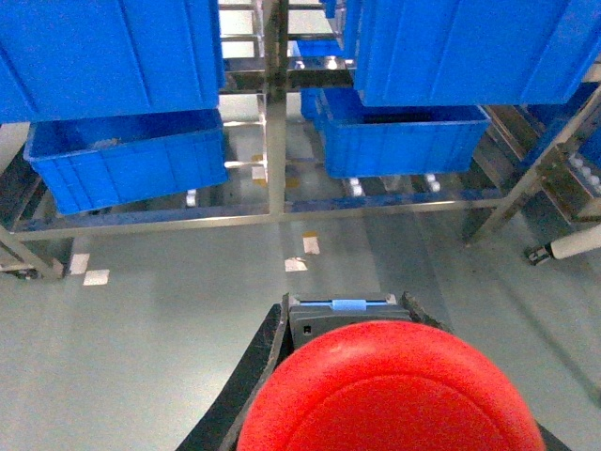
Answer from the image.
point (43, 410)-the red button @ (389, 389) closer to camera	red button @ (389, 389)
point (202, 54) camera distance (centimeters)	45.3
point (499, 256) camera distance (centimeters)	125.6
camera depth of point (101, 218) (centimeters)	94.1
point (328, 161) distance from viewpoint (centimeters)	103.9
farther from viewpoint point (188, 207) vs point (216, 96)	point (188, 207)
